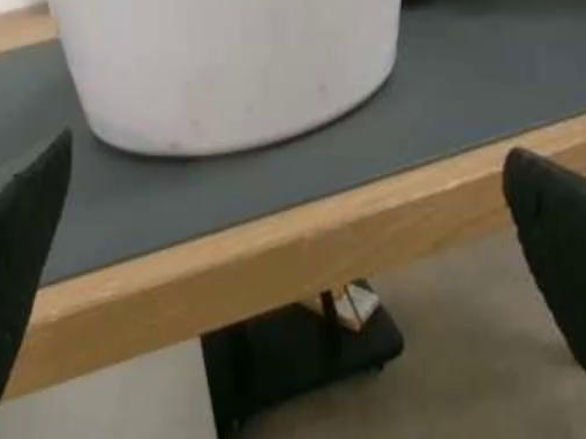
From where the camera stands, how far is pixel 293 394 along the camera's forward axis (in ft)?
3.998

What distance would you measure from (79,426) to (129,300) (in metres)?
0.906

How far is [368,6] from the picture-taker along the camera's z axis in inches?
11.16

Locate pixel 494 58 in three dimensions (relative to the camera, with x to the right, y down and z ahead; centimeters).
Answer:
(12.2, -7.4, 34.8)

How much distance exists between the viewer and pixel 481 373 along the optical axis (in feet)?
4.162

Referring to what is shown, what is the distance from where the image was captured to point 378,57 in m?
0.308

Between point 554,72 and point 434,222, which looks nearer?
point 434,222

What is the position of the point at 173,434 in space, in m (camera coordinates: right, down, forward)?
(-0.231, 0.310, 1.083)

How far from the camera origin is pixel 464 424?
46.17 inches

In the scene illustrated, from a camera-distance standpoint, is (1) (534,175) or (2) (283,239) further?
(2) (283,239)

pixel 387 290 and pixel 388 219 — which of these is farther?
pixel 387 290

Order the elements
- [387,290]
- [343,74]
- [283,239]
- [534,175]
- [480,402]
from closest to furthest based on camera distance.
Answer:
[534,175] → [283,239] → [343,74] → [480,402] → [387,290]

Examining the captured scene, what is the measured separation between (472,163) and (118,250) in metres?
0.161

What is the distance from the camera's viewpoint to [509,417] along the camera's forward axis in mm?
1177

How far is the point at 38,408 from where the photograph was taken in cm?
98.6

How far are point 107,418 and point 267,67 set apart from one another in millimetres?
897

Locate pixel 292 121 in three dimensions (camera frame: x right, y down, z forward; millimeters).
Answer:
(-1, -38, 288)

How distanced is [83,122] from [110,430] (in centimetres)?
80.1

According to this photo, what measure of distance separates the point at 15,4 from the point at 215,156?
0.617 m

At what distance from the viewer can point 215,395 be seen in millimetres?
1111

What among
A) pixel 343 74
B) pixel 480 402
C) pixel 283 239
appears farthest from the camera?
pixel 480 402

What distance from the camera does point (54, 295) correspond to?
0.219 meters

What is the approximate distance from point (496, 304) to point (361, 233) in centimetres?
128.2
